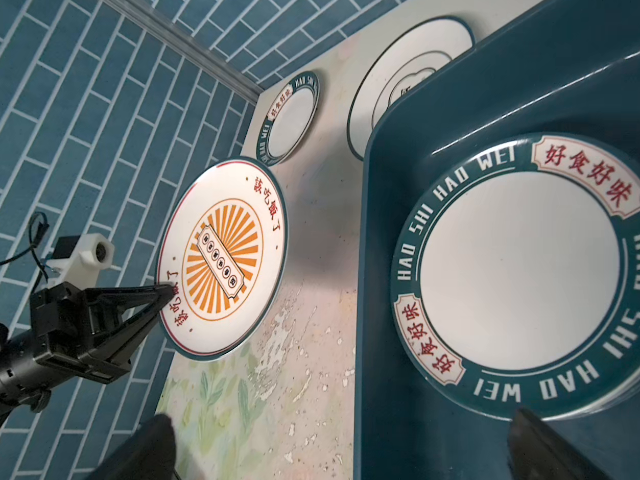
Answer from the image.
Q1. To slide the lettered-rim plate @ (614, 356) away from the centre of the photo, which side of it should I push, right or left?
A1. Left

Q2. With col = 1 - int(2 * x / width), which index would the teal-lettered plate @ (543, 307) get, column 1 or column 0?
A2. Column 0

